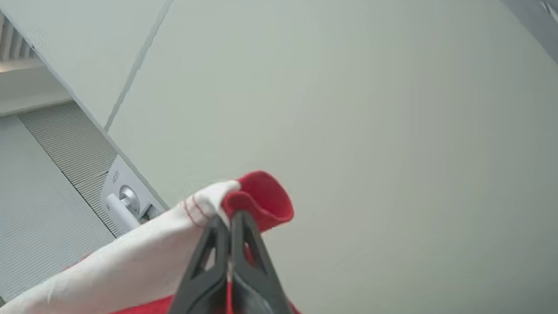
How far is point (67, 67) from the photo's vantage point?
41.54 inches

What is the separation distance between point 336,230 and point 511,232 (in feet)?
1.08

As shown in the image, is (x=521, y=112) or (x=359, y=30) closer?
(x=521, y=112)

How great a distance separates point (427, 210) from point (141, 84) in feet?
2.58

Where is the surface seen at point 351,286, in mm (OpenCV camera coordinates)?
(177, 319, 859)

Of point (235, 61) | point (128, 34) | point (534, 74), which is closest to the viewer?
point (534, 74)

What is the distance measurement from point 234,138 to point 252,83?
0.479 ft

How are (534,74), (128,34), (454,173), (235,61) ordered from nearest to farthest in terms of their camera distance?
(534,74) → (454,173) → (235,61) → (128,34)

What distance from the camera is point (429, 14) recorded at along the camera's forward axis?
0.66 meters

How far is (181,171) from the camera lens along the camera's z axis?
0.99m

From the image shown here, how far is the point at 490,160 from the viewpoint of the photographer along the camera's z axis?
0.67 meters

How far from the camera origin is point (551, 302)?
0.68 meters

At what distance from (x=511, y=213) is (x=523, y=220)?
22 millimetres

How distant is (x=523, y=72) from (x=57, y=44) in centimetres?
119.1

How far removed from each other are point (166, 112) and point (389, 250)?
2.193 ft

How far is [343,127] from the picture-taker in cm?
77.0

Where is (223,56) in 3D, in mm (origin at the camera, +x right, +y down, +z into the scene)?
(-133, -233, 831)

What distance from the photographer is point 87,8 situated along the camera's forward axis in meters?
0.95

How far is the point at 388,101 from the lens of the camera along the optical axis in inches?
28.34

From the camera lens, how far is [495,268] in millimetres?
711

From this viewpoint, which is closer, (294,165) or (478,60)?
(478,60)

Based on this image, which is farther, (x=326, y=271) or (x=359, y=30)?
(x=326, y=271)

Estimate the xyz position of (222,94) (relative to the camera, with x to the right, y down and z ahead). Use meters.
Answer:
(-0.142, -0.152, 0.862)
